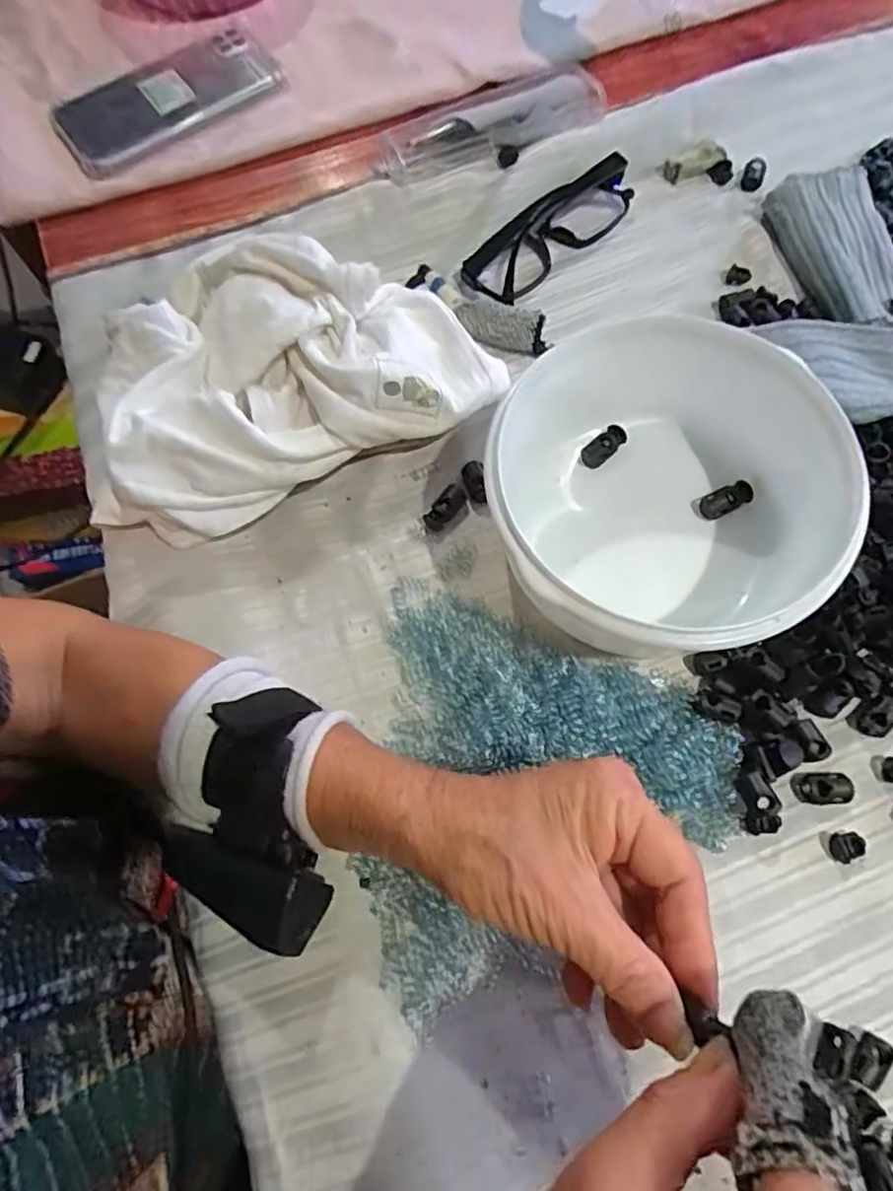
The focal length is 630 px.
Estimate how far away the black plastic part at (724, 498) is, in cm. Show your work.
Opposite edges: (697, 514), (752, 487)
Physical size ≈ 3.4 cm
Apparent size = √((752 - 697)² + (514 - 487)²) = 61 px
Depth = focal length · physical size / apparent size = 630 · 3.4 / 61 = 35.1 cm
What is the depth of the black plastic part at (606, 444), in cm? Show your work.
Opposite edges: (582, 465), (624, 429)
Physical size ≈ 3.2 cm
Apparent size = √((624 - 582)² + (465 - 429)²) = 55 px
Depth = focal length · physical size / apparent size = 630 · 3.2 / 55 = 36.7 cm
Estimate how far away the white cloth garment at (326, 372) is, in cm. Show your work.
Opposite edges: (94, 517), (475, 340)
Physical size ≈ 24.1 cm
Apparent size = √((475 - 94)² + (517 - 340)²) = 420 px
Depth = focal length · physical size / apparent size = 630 · 24.1 / 420 = 36.1 cm
